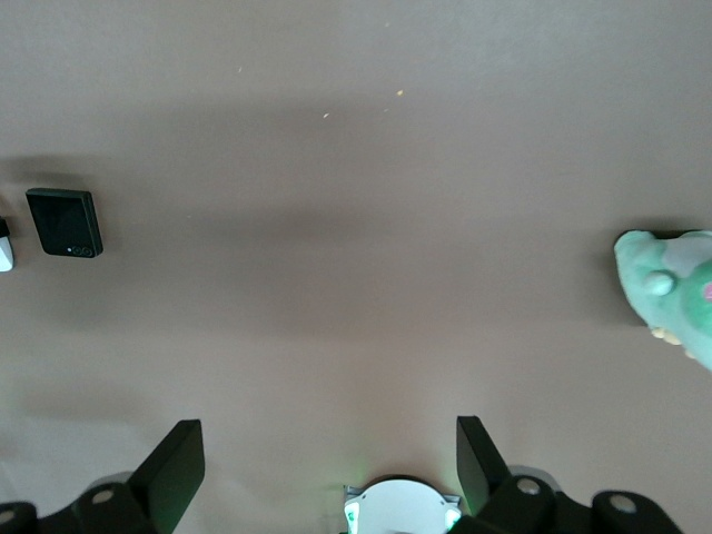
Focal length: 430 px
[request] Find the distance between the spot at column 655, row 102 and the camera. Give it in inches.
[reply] ~16.5 in
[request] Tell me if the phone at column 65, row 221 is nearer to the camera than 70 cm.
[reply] yes
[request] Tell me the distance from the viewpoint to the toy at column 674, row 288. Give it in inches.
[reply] ~15.7 in
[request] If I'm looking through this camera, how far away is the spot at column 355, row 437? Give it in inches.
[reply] ~25.6 in
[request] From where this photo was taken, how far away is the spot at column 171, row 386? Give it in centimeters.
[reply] ~63.8 cm
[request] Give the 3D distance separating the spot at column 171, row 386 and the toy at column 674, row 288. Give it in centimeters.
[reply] ~64.1 cm
